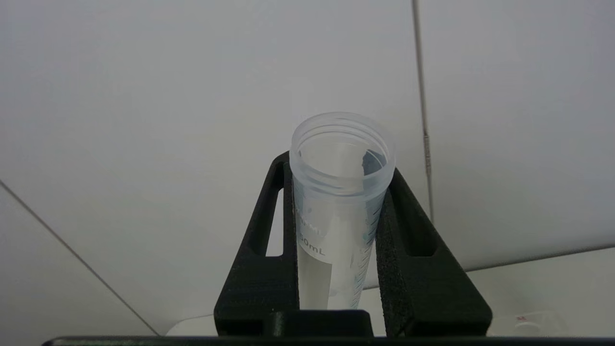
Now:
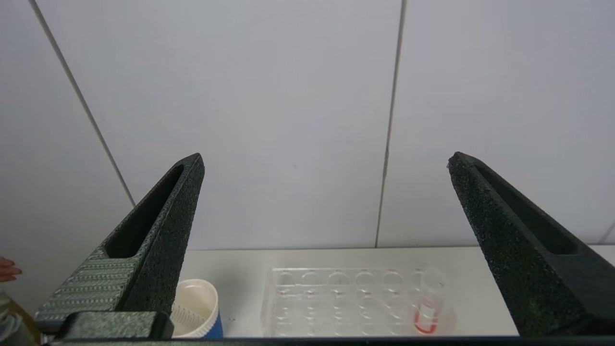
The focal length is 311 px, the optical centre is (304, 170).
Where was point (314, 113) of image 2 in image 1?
[288, 102]
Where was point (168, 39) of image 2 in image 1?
[37, 37]
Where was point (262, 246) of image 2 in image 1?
hidden
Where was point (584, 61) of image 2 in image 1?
out of view
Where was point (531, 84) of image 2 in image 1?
out of view
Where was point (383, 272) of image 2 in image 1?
hidden
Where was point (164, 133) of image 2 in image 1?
[90, 180]
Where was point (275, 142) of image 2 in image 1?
[244, 158]
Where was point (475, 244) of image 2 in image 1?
[577, 245]
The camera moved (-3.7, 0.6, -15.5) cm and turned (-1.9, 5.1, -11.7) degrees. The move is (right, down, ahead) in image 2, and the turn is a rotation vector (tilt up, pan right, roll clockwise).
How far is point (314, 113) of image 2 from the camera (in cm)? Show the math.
Same point in image 1: (288, 102)
Lens distortion: small
Corrected for the turn = (288, 102) rotated by (1.9, -5.1, 11.7) degrees = (275, 86)
Disparity in x = 275 - 314 = -39 px
Pixels from centre = 275 - 304 = -29 px
Depth = (focal length × move right - pixels from centre × move ahead) / disparity = (311 × (-3.7) - (-29) × (-15.5)) / (-39) = (-1150.7 - 449.5) / (-39) = -1600.2 / (-39) = 41.0 cm
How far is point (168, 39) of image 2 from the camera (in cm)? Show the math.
Same point in image 1: (37, 37)
Lens distortion: small
Corrected for the turn = (37, 37) rotated by (1.9, -5.1, 11.7) degrees = (18, -47)
Disparity in x = 18 - 168 = -150 px
Pixels from centre = 18 - 304 = -286 px
Depth = (focal length × move right - pixels from centre × move ahead) / disparity = (311 × (-3.7) - (-286) × (-15.5)) / (-150) = (-1150.7 - 4433) / (-150) = -5583.7 / (-150) = 37.2 cm
